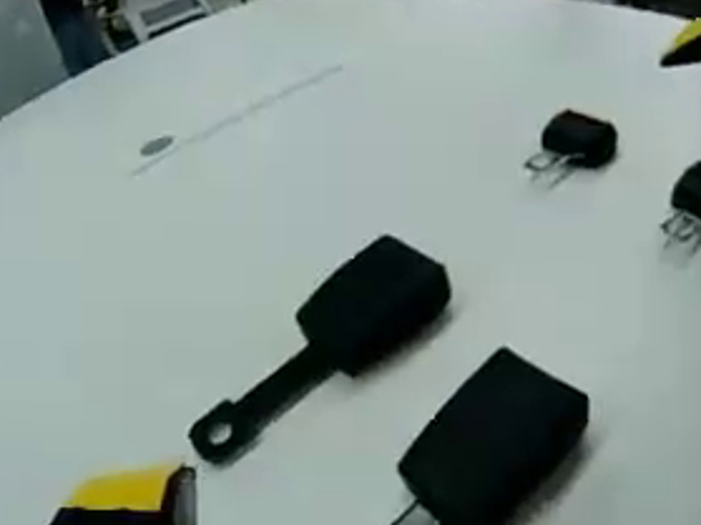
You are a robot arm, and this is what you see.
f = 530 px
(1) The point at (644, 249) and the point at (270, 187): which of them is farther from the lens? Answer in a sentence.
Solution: Of the point at (644, 249) and the point at (270, 187), the more remote from the camera is the point at (270, 187).
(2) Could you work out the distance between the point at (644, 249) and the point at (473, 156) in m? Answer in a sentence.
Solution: The point at (644, 249) and the point at (473, 156) are 0.156 m apart.
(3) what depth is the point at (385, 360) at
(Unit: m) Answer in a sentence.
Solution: The point at (385, 360) appears at a camera distance of 0.262 m.
